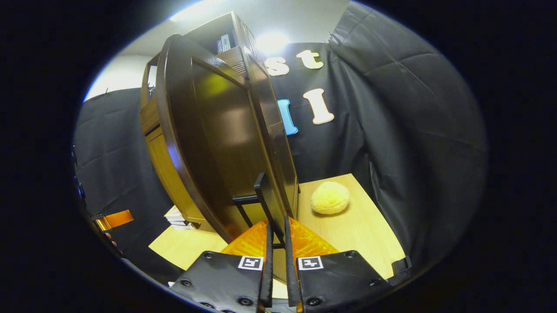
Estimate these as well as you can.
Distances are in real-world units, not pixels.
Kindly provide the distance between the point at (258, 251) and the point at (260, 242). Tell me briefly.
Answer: 1.0 centimeters or so.
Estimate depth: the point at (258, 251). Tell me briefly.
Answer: Looks like 6.2 centimeters.
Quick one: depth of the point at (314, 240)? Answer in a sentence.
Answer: It's about 7.3 centimeters away.
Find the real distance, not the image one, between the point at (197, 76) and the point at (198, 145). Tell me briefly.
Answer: Roughly 6.0 centimeters in a straight line.
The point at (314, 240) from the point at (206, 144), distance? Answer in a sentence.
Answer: That's roughly 10.0 centimeters.
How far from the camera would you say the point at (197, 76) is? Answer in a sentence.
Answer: It's roughly 7.0 centimeters from the lens.
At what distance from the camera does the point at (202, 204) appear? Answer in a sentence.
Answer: It's 6.9 centimeters away.
